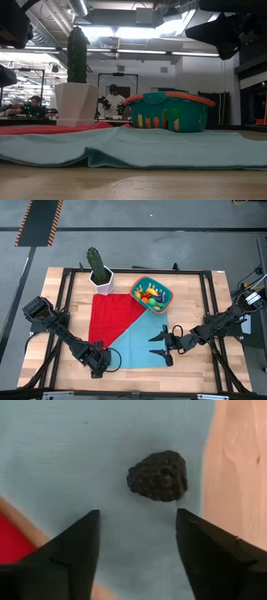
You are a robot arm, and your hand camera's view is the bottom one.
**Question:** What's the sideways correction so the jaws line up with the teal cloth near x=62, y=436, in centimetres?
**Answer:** 3.3 cm left.

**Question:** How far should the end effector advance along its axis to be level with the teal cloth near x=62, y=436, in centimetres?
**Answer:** Still 0.7 cm.

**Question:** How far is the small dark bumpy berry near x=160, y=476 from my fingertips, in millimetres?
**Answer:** About 29 mm straight-line.

